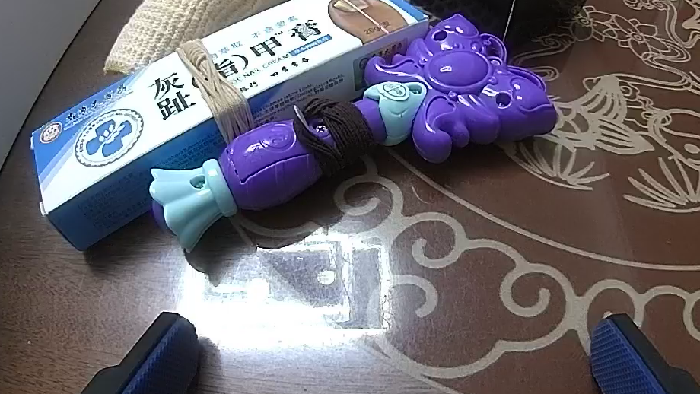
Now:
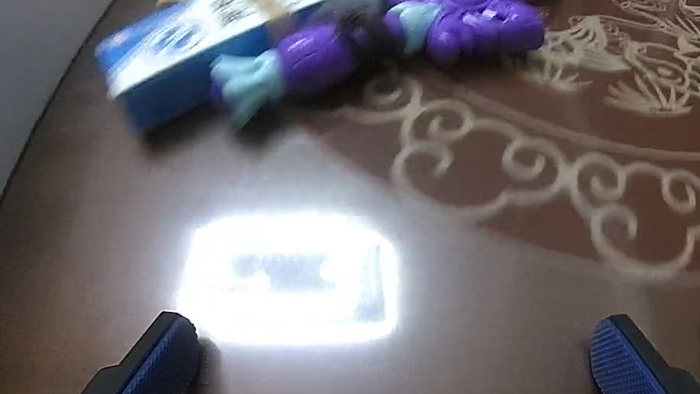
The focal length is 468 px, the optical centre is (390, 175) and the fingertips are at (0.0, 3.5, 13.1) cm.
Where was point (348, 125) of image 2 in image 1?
[315, 249]
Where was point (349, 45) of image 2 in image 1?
[314, 146]
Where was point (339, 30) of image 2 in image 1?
[301, 128]
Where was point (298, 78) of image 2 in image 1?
[252, 194]
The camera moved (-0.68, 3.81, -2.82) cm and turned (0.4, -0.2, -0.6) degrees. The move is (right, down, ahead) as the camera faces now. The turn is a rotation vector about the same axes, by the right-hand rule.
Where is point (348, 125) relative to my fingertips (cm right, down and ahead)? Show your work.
In image 1: (315, 249)
Lens distortion: small
With the camera's turn undone = (315, 249) rotated by (-0.4, 0.2, 0.6) degrees = (316, 252)
Parallax in y = 252 - 125 = 127 px
Pixels from centre = 252 - 175 = 77 px
Depth = (focal length * move down - pixels from centre * move ahead) / parallax = (468 * 3.81 - 77 * (-2.82)) / 127 = (1783.08 - (-217.14)) / 127 = 2000.22 / 127 = 15.7 cm
Right of the camera = (x - centre x) * depth / focal length = (348 - 390) * 15.7 / 468 = -1.4 cm
Down from the camera = (y - centre y) * depth / focal length = (125 - 175) * 15.7 / 468 = -1.7 cm
From the fingertips = (right, down, depth) - fingertips = (-1.4, -1.7, 15.7) - (0.0, 3.5, 13.1) = (-1.4, -5.2, 2.6) cm
Between the fingers? no
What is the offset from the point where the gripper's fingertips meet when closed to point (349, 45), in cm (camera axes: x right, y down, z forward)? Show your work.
In image 1: (314, 146)
Lens distortion: small
With the camera's turn undone = (314, 146) rotated by (-0.4, 0.2, 0.6) degrees = (316, 149)
Parallax in y = 149 - 45 = 104 px
Pixels from centre = 149 - 175 = -26 px
Depth = (focal length * move down - pixels from centre * move ahead) / parallax = (468 * 3.81 - (-26) * (-2.82)) / 104 = (1783.08 - 73.32) / 104 = 1709.76 / 104 = 16.4 cm
Right of the camera ≈ -1.5 cm
Down from the camera ≈ -4.7 cm
From the fingertips = (right, down, depth) - fingertips = (-1.5, -4.7, 16.4) - (0.0, 3.5, 13.1) = (-1.5, -8.2, 3.3) cm
Between the fingers? no
